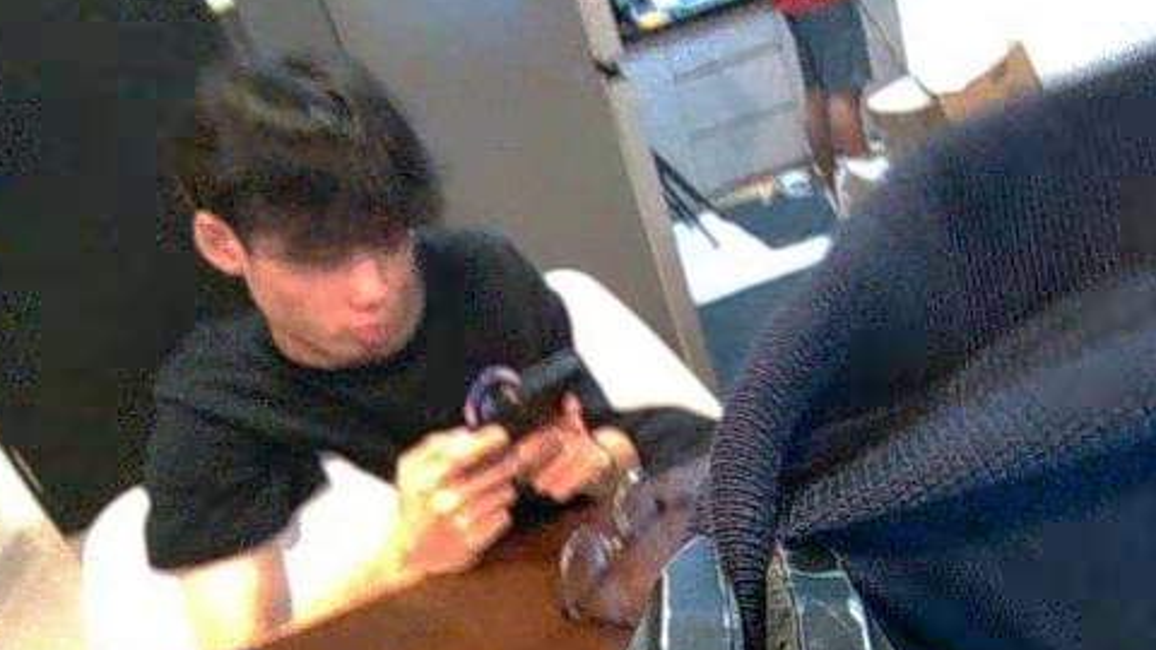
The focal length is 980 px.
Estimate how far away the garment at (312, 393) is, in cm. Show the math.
True size ≈ 39.0 cm
Opposite edges: (144, 479), (541, 277)
Size in the image = √((541 - 144)² + (479 - 277)²) = 445 px
Depth = focal length × true size / size in the image = 980 × 39.0 / 445 = 85.9 cm
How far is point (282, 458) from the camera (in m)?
0.824
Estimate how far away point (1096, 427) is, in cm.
9.5
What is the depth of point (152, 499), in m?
0.787
